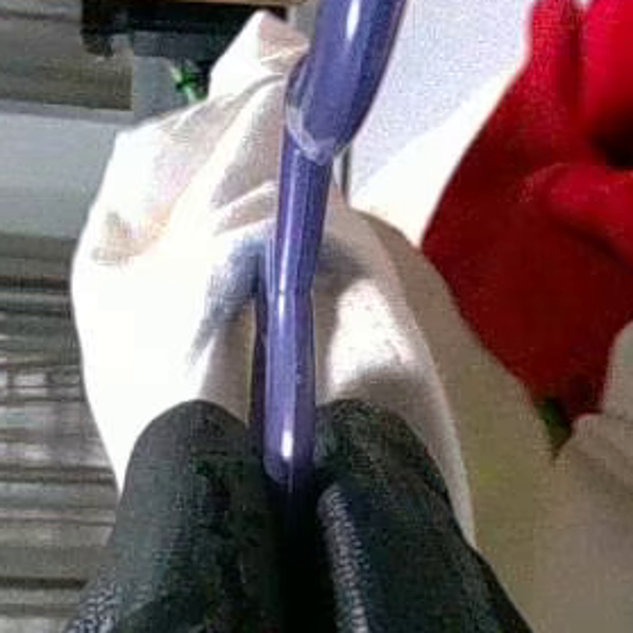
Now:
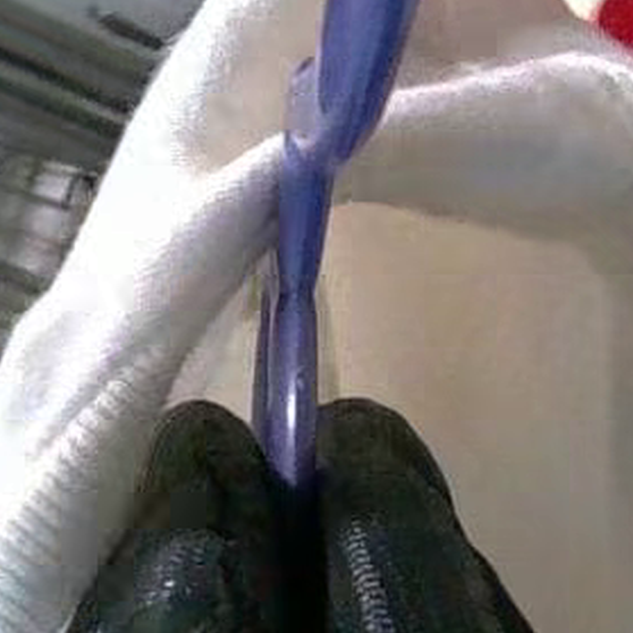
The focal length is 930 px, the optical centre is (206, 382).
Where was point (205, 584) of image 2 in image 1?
on the gripper
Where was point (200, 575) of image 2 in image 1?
on the gripper
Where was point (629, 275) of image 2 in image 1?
hidden
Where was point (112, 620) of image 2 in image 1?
on the gripper
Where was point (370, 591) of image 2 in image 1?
on the gripper
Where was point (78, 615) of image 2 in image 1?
on the gripper
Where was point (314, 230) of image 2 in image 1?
on the gripper
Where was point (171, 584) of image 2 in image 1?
on the gripper
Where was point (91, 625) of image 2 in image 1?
on the gripper
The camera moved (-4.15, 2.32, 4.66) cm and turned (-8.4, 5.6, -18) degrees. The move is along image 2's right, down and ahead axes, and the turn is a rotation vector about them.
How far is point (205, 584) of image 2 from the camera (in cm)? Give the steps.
In image 1: it moves with the camera, so can't triangulate
Estimated depth ~ 6.4 cm
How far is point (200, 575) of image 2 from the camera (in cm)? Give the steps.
In image 1: it moves with the camera, so can't triangulate
Estimated depth ~ 6.5 cm
